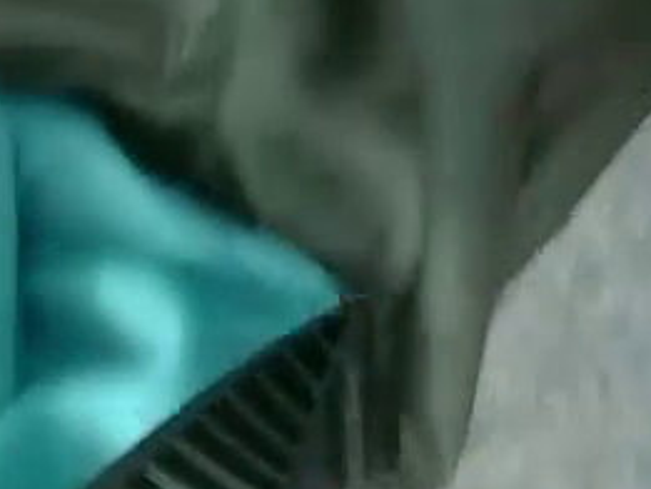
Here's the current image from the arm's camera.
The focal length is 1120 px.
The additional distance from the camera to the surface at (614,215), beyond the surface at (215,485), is 6.4 centimetres.
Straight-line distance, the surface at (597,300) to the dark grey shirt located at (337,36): 6.0 centimetres.
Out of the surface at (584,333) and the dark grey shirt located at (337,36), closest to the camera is the dark grey shirt located at (337,36).
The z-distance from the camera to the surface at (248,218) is 16.0 centimetres.
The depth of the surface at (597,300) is 17.3 centimetres.
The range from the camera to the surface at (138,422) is 12.2 centimetres.
